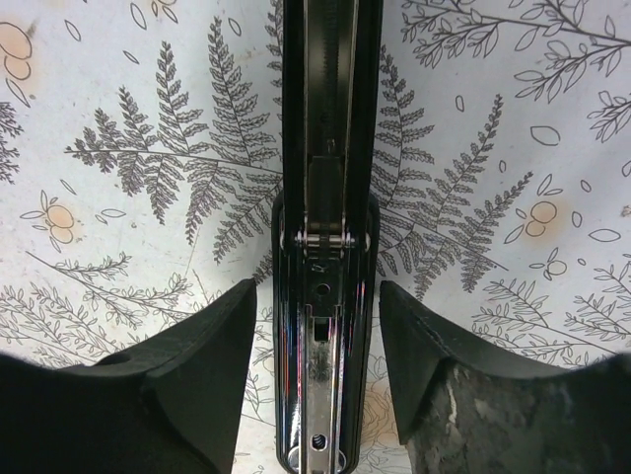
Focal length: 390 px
Q: Now find how far the surface at x=540, y=339 is from the surface at x=452, y=304. A rough figure will do. Tell me briefly.
A: ~42 millimeters
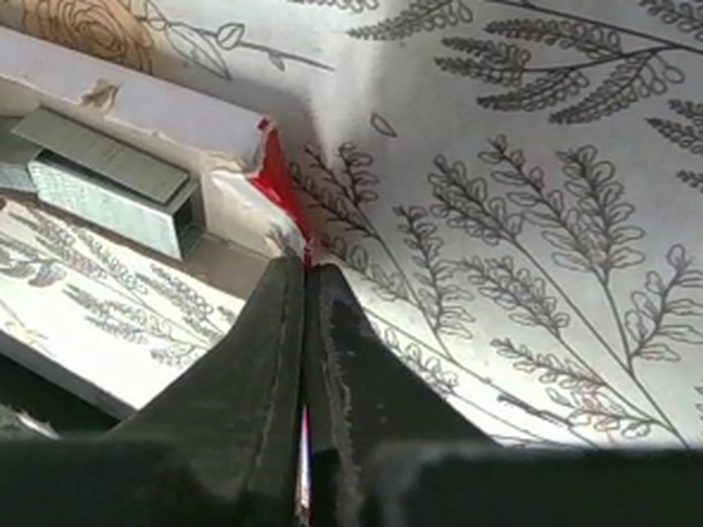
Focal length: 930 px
Q: Now find how far the surface at x=613, y=24 is from the surface at x=540, y=143. A rough figure will do. Tell me briefly.
A: ~20 millimeters
